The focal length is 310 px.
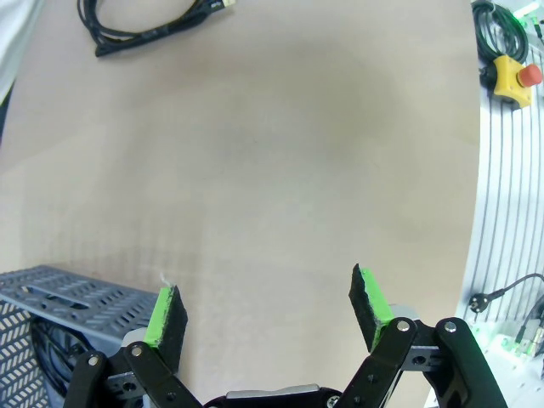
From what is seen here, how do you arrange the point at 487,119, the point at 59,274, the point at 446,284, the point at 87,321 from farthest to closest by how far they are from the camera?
the point at 487,119, the point at 446,284, the point at 59,274, the point at 87,321

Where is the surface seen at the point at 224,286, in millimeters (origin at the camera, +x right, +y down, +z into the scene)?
(-48, 79, 299)

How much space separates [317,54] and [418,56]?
0.120 meters

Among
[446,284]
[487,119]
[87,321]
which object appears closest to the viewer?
[87,321]

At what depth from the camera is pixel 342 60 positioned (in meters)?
0.293

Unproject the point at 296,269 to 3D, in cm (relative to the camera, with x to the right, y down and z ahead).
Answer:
(2.3, 6.0, 29.9)

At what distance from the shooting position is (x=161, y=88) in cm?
29.1

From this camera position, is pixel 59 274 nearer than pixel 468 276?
Yes

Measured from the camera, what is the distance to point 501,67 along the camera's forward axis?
1.301 feet

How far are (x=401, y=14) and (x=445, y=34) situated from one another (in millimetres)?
62

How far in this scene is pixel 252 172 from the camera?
0.969ft

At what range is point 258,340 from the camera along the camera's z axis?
0.301 meters

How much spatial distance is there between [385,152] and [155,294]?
276 millimetres

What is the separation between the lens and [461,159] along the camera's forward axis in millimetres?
299

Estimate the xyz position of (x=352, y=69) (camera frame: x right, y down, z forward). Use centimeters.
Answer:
(8.3, -14.5, 29.3)

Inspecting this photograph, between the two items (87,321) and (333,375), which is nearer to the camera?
(87,321)

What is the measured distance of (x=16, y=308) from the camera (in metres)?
0.259

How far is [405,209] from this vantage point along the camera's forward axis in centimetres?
30.0

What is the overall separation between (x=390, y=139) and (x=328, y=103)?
74 millimetres

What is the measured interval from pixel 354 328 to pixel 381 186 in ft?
0.496

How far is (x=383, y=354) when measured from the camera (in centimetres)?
8.1

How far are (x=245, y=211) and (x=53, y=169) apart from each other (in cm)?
23.2

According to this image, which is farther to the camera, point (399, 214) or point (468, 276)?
point (468, 276)
